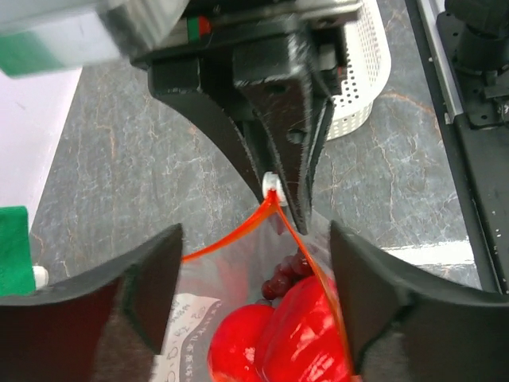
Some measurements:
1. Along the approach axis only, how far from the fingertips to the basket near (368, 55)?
0.333 m
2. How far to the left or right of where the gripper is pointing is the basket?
right: 0.152 m
